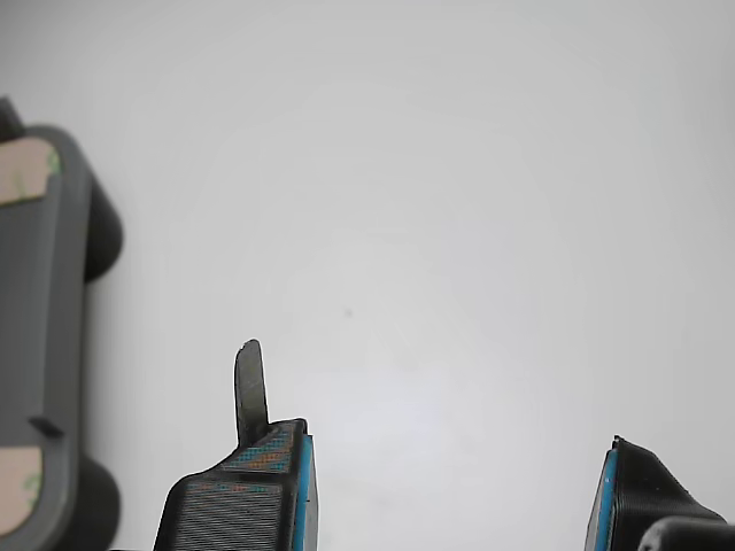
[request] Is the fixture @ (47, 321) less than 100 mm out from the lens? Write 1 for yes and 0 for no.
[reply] 0
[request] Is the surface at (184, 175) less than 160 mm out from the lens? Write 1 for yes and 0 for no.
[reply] 0
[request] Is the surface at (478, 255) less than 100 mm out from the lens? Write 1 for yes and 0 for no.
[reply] 0
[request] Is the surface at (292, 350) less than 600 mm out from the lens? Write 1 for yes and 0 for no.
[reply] 1
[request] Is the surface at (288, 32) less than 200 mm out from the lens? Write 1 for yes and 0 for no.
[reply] 0
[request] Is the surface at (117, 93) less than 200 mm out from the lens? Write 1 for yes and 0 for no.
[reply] 0
